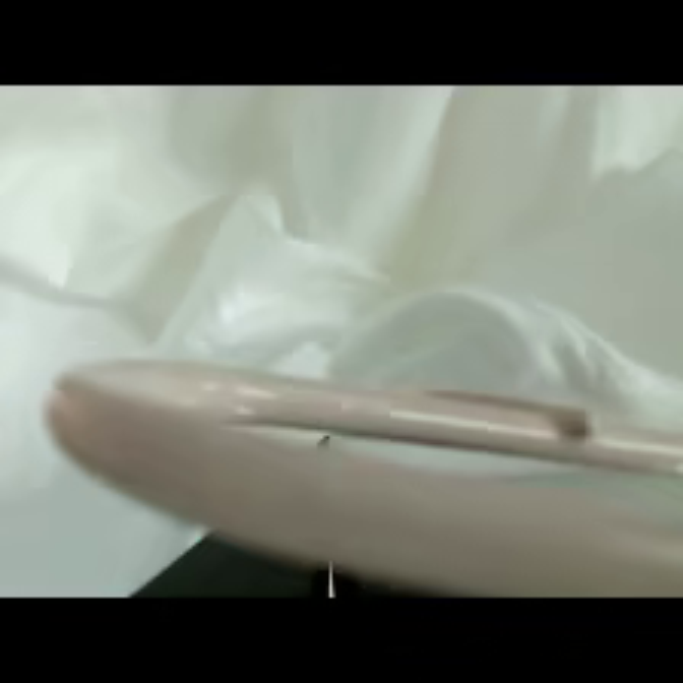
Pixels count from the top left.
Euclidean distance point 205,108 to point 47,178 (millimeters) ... 56
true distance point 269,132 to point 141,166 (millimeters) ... 46
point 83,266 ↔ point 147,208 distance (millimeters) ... 28
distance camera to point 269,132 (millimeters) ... 247
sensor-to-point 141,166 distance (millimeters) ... 227
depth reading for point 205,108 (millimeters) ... 232
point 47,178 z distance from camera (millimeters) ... 207
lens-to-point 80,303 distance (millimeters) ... 226
